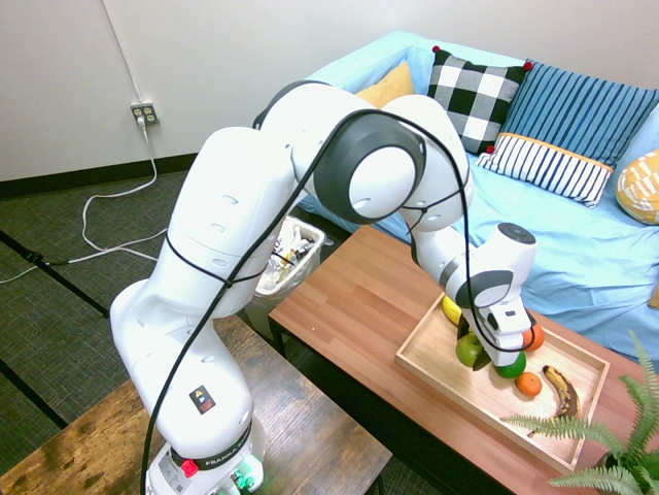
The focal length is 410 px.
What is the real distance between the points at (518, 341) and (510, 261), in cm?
16.6
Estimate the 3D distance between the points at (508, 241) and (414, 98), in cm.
33.5
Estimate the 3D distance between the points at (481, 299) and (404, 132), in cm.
39.9
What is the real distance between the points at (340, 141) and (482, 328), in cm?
60.2
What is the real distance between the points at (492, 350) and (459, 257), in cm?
22.5
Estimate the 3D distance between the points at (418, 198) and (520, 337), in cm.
41.5
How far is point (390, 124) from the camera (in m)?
0.376
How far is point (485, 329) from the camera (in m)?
0.806
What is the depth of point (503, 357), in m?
0.753
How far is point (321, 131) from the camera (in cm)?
38.4
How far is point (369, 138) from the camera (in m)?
0.353
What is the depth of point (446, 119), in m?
0.452
